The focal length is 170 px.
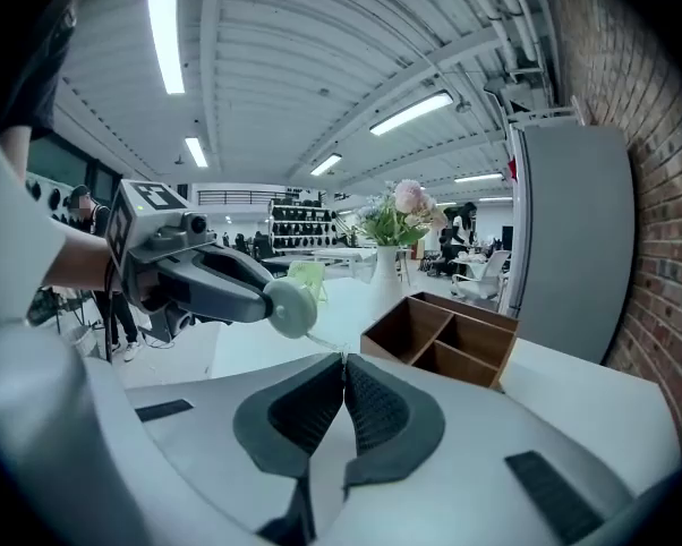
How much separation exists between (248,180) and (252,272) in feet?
16.885

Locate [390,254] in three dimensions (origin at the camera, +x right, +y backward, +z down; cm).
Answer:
(12.4, -42.1, -4.7)

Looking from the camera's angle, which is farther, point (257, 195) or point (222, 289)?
point (257, 195)

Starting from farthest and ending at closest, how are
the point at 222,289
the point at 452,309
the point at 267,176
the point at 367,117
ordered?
the point at 267,176 → the point at 367,117 → the point at 452,309 → the point at 222,289

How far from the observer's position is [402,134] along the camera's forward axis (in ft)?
8.085

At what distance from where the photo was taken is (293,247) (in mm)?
4875

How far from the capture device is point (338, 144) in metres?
2.894

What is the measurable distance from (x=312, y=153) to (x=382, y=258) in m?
3.685

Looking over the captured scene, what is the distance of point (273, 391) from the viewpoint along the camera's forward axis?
54 millimetres

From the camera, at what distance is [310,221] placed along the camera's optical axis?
16.035 feet

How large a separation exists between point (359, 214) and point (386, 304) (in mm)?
245

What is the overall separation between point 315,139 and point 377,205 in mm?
3411

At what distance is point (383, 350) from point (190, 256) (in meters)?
0.253

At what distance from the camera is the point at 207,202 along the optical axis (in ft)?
13.102

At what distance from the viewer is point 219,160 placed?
2.900 meters

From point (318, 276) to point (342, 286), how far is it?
256 mm

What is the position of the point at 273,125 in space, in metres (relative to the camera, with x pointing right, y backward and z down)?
(-1.116, -2.187, -2.407)

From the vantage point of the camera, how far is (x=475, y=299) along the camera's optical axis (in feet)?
4.799

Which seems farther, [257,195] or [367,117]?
[257,195]

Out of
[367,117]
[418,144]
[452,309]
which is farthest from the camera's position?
[418,144]

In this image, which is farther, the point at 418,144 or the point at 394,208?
the point at 418,144

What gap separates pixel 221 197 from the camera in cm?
412.3

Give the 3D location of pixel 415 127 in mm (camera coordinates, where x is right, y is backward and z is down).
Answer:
(1226, -2210, -2434)
